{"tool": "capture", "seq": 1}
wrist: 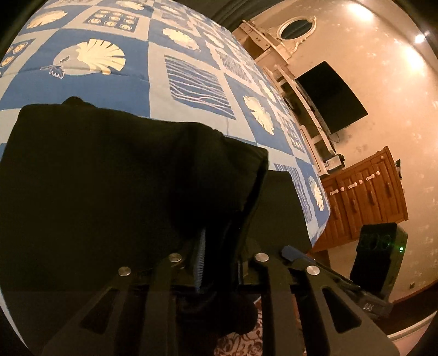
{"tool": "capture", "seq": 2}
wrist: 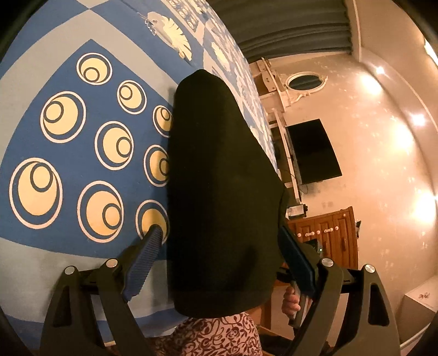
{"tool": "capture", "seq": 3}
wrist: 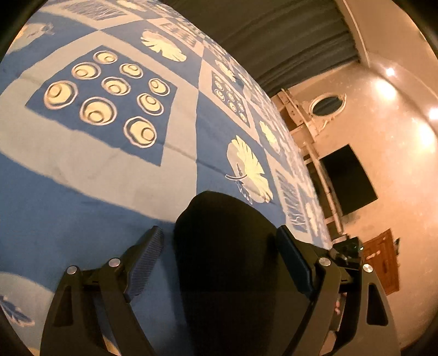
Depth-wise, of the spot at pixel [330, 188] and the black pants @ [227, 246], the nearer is the black pants @ [227, 246].
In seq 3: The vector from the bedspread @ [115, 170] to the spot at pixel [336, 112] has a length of 322.7 centimeters.
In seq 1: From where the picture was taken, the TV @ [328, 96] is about 135.4 centimeters away.
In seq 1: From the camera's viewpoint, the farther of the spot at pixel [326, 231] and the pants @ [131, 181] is the spot at pixel [326, 231].
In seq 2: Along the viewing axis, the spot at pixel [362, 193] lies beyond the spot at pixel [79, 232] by 149.2 centimeters.
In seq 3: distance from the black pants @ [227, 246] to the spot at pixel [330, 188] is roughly 211.1 centimeters
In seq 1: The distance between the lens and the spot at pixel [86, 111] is 11.2 centimeters.
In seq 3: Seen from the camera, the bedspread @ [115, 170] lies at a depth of 10.5 centimeters.
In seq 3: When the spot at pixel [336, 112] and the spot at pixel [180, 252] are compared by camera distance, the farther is the spot at pixel [336, 112].
